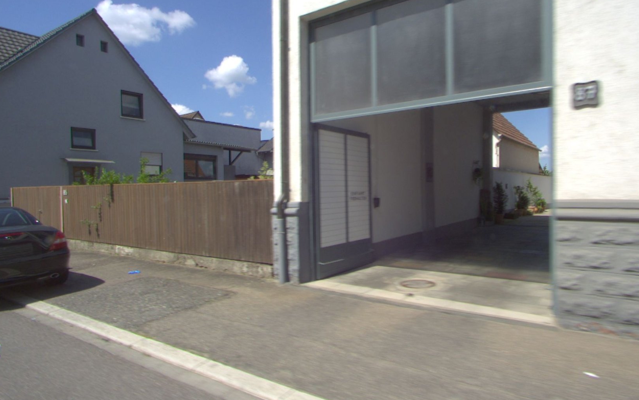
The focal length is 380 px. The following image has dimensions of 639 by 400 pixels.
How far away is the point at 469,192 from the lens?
1239 cm

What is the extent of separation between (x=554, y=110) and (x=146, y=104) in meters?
20.8

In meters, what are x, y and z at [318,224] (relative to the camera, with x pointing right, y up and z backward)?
(0.00, -0.38, -6.25)

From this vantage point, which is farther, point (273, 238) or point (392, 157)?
point (392, 157)

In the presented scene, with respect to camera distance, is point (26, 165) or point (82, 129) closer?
point (26, 165)

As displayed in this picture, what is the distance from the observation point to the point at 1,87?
1635 cm

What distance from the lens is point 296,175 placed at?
609 cm

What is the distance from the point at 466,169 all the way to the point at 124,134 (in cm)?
1667

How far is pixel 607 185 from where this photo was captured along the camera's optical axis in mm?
3688

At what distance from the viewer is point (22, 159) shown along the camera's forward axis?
55.4ft

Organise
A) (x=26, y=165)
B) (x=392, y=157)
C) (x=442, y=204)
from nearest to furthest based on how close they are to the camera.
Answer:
1. (x=392, y=157)
2. (x=442, y=204)
3. (x=26, y=165)

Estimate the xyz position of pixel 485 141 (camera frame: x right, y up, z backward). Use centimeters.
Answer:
(592, 201, -1335)

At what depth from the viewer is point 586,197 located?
12.5ft

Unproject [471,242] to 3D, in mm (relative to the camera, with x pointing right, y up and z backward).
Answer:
(3956, -1050, -9817)

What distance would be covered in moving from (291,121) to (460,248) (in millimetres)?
5197

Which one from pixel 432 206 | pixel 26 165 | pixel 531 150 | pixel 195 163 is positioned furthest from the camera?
pixel 195 163

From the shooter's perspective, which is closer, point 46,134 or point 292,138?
point 292,138

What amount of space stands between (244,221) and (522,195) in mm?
14543

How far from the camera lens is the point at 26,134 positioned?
668 inches

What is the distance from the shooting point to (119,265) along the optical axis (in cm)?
800

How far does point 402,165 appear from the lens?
9.04 metres

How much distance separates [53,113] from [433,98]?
60.9 ft

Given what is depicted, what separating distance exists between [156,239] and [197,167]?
17.3 m
